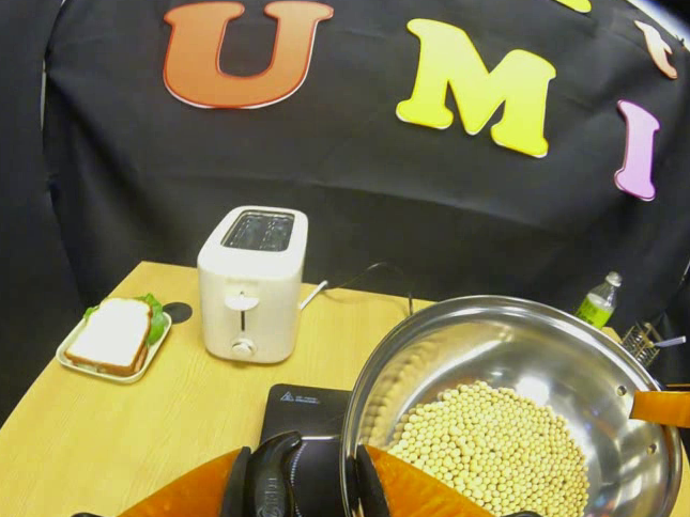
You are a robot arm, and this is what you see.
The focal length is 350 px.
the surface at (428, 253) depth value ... 70.2cm
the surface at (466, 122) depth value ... 61.0cm
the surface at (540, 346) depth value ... 23.6cm
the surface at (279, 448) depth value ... 12.0cm
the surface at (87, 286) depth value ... 64.2cm
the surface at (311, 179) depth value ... 64.2cm
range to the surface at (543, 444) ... 18.9cm
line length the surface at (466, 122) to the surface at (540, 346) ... 54.7cm
